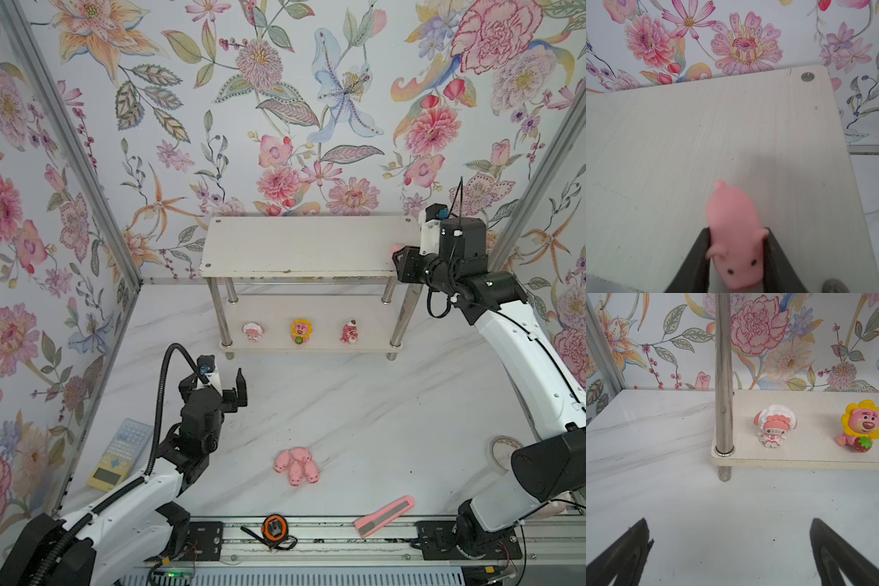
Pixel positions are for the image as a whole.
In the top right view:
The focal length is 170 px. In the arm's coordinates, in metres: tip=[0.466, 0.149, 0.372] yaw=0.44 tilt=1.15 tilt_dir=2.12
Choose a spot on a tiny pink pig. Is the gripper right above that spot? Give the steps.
Tiny pink pig: at (733, 220)
Spot straight below the gripper: (736, 239)
Offset right in the image ≈ 0.003 m
Offset up in the image ≈ 0.005 m
Image right, in the arm's axes = (cos(yaw), sin(yaw)) = (cos(0.44), sin(0.44)) = (0.905, 0.426)
Image up, in the arm's axes = (-sin(yaw), cos(yaw)) = (-0.426, 0.905)
Move = offset right × image right + offset up × image up = 0.003 × (0.905, 0.426) + 0.005 × (-0.426, 0.905) = (0.001, 0.006) m
Target = tip + move = (0.466, 0.149) + (0.001, 0.006) = (0.467, 0.155) m
Distance to move = √(0.001² + 0.006²) = 0.006 m
Lined up (within 0.02 m)? 0.006 < 0.02, so yes
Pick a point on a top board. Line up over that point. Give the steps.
Top board: at (657, 168)
Spot straight below the gripper: (736, 239)
Offset right in the image ≈ -0.077 m
Offset up in the image ≈ 0.058 m
Image right, in the arm's axes = (cos(yaw), sin(yaw)) = (cos(0.44), sin(0.44)) = (0.905, 0.426)
Image up, in the arm's axes = (-sin(yaw), cos(yaw)) = (-0.426, 0.905)
Move = offset right × image right + offset up × image up = -0.077 × (0.905, 0.426) + 0.058 × (-0.426, 0.905) = (-0.094, 0.020) m
Target = tip + move = (0.466, 0.149) + (-0.094, 0.020) = (0.372, 0.169) m
Distance to move = √((-0.094)² + 0.020²) = 0.096 m
Lined up before the move (within 0.02 m)? 0.096 ≥ 0.02, so no
